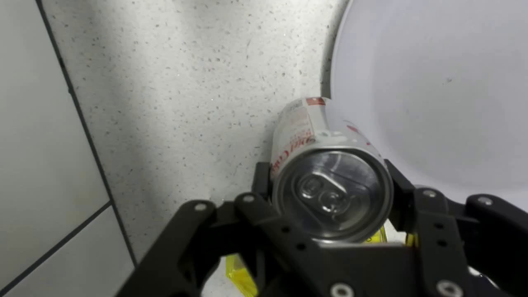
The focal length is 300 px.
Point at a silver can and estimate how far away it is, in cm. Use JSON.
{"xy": [328, 173], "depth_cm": 14.4}
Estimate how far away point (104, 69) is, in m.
0.272
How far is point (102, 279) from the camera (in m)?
0.298
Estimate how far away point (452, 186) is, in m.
0.259
